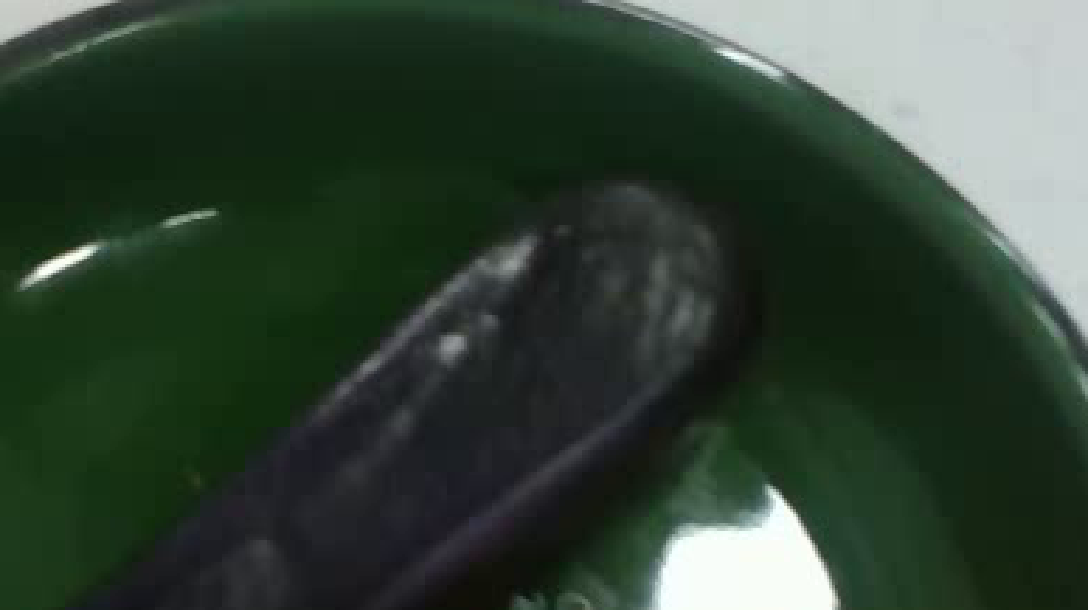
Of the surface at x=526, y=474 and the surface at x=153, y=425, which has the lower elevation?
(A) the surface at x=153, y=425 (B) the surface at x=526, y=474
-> (A)
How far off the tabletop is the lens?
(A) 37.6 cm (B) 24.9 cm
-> (B)
